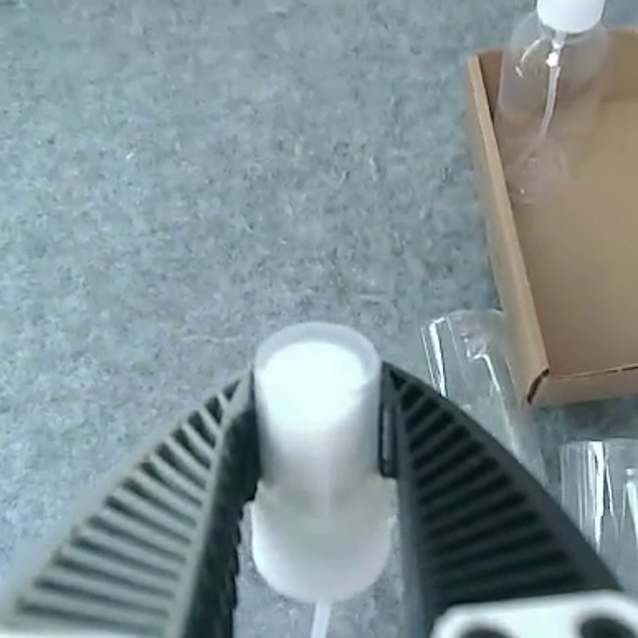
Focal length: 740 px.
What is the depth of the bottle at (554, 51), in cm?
28.7
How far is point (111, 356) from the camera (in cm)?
35.8
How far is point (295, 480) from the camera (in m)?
0.126
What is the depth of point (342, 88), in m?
0.410
